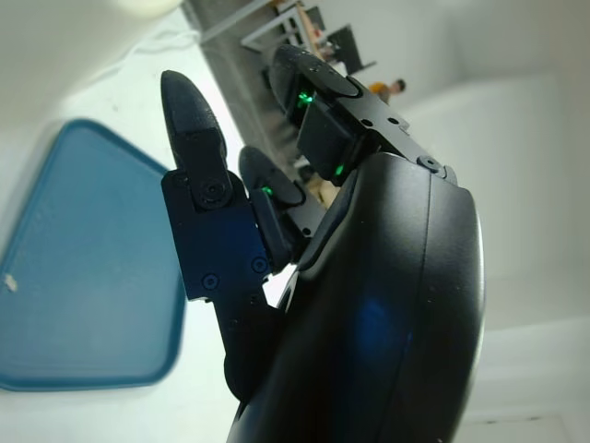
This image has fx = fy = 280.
Query: Depth of the tray at [82, 304] from the viewer?
Result: 22.5 cm
Query: Check whether the distance from the camera to the point at [125, 247] is below 17 cm.
Result: No
Query: The point at [97, 259] is how far from the point at [87, 359]?
Result: 8.1 cm
